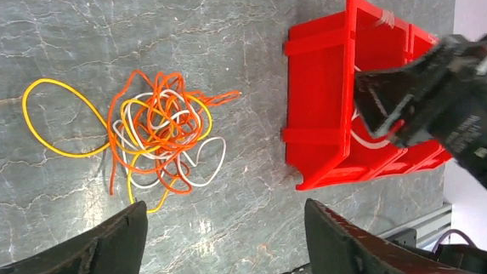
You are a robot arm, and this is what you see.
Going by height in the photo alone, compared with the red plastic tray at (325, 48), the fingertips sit lower.
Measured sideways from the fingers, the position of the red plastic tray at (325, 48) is 9.3cm right.
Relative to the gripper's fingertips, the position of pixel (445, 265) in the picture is lower.
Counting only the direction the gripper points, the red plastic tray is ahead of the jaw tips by 20.4cm.
